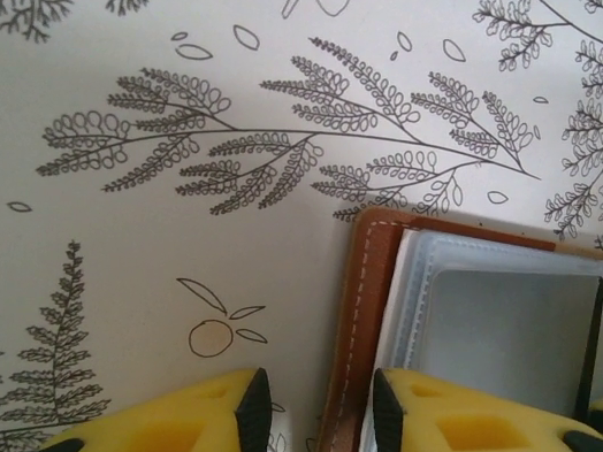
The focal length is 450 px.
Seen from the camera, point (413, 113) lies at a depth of 9.9 cm.
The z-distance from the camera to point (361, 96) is 9.4 cm.
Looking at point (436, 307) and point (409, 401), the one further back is point (436, 307).
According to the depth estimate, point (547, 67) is 11.0 cm from the camera.
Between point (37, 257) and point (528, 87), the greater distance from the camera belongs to point (528, 87).
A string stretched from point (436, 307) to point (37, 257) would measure 8.4 cm.
